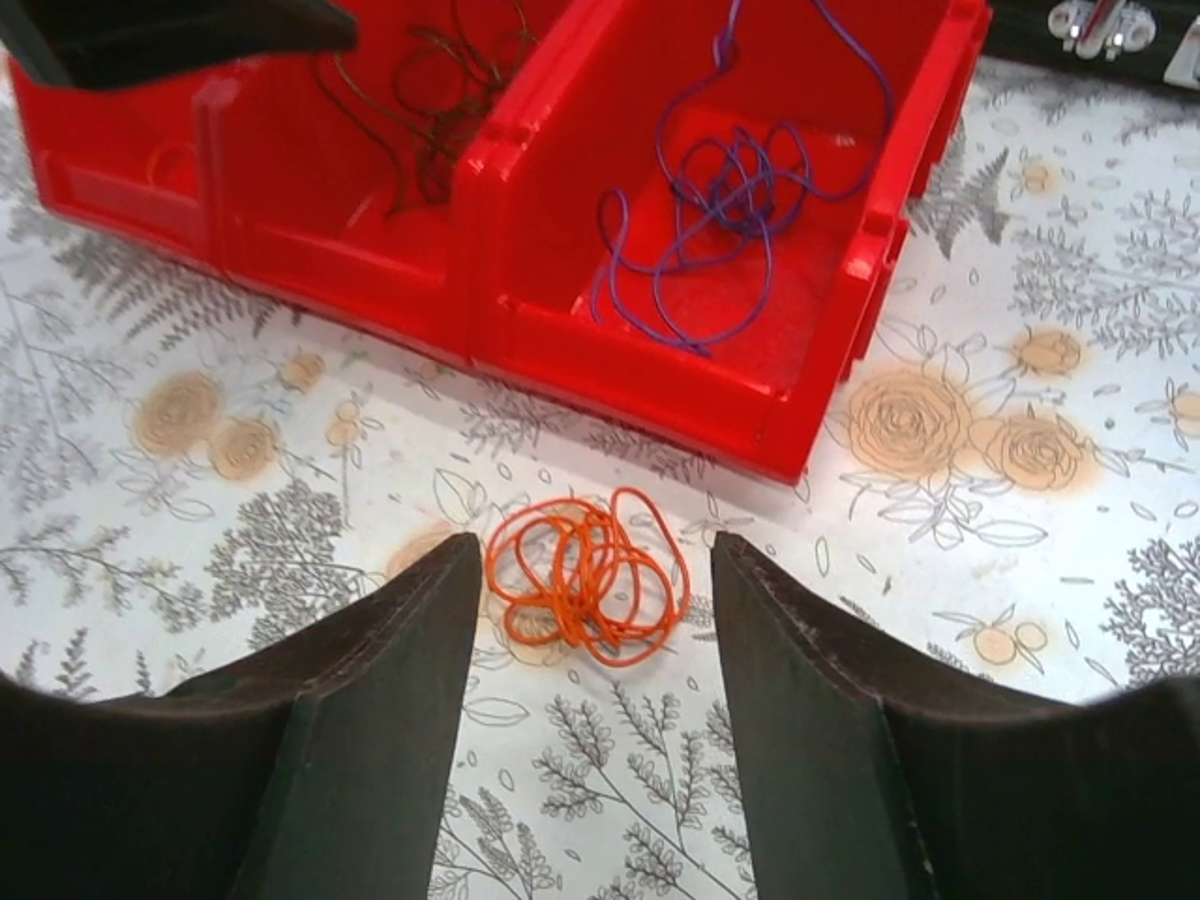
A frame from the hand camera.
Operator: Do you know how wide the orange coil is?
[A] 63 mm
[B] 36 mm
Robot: [A] 63 mm
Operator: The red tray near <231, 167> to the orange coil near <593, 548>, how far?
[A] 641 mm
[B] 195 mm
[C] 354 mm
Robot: [B] 195 mm
